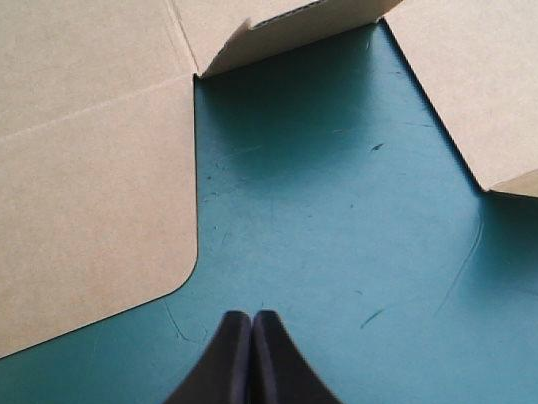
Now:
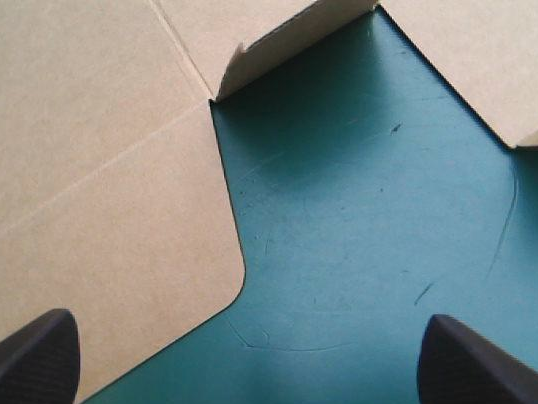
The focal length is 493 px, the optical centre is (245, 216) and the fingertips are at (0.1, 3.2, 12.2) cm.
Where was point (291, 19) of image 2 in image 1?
[305, 6]
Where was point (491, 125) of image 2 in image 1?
[469, 164]
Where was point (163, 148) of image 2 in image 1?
[134, 113]
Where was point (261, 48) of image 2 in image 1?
[267, 30]
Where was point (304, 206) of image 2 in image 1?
[271, 206]
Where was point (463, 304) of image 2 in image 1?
[408, 336]
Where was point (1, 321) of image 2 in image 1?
out of view
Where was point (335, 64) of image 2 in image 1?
[329, 68]
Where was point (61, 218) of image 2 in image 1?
[5, 162]
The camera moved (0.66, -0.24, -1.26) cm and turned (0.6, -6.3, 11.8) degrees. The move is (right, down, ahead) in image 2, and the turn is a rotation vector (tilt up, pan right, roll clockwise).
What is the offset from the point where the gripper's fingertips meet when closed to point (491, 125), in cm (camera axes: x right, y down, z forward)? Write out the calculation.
In image 1: (469, 164)
Lens distortion: small
Corrected for the turn = (469, 164) rotated by (-0.6, 6.3, -11.8) degrees = (521, 113)
Disparity in x = 521 − 491 = 30 px
Pixels from centre = 521 − 245 = 276 px
Depth = (focal length × move right − pixels from centre × move ahead) ÷ disparity = (493 × 0.66 − 276 × (-1.26)) ÷ 30 = (325.38 − (-347.76)) ÷ 30 = 673.14 ÷ 30 = 22.4 cm
Right of the camera = (x − centre x) × depth ÷ focal length = (491 − 245) × 22.4 ÷ 493 = 11.2 cm
Down from the camera = (y − centre y) × depth ÷ focal length = (125 − 216) × 22.4 ÷ 493 = -4.1 cm
From the fingertips = (right, down, depth) − fingertips = (11.2, -4.1, 22.4) − (0.1, 3.2, 12.2) = (11.1, -7.3, 10.2) cm
Would the fingertips close on that exact spot? no
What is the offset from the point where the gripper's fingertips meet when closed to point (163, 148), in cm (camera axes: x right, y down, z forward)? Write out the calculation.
In image 1: (134, 113)
Lens distortion: small
Corrected for the turn = (134, 113) rotated by (-0.6, 6.3, -11.8) degrees = (172, 139)
Disparity in x = 172 − 163 = 9 px, too small to triangulate
Depth ≈ 25.5 cm
Right of the camera = (x − centre x) × depth ÷ focal length = (163 − 245) × 25.5 ÷ 493 = -4.2 cm
Down from the camera = (y − centre y) × depth ÷ focal length = (148 − 216) × 25.5 ÷ 493 = -3.5 cm
From the fingertips = (right, down, depth) − fingertips = (-4.2, -3.5, 25.5) − (0.1, 3.2, 12.2) = (-4.3, -6.7, 13.3) cm
Would the fingertips close on that exact spot? no
